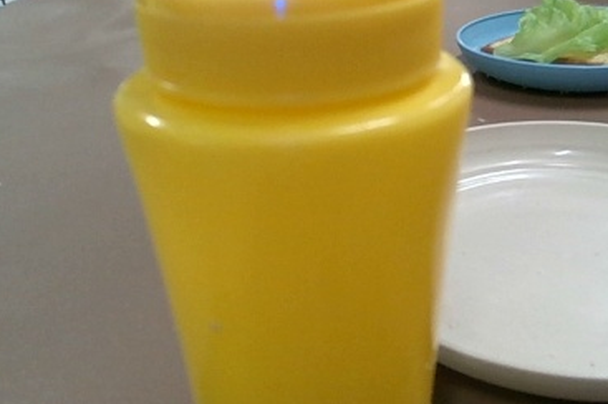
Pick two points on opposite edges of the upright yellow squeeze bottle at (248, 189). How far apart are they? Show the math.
Real size: about 4.0 cm
Opposite edges: (135, 175), (446, 214)
Apparent size = sqrt((446 - 135)^2 + (214 - 175)^2) = 313 px
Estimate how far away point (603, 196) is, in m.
0.313
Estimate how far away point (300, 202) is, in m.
0.072
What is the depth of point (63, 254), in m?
0.308
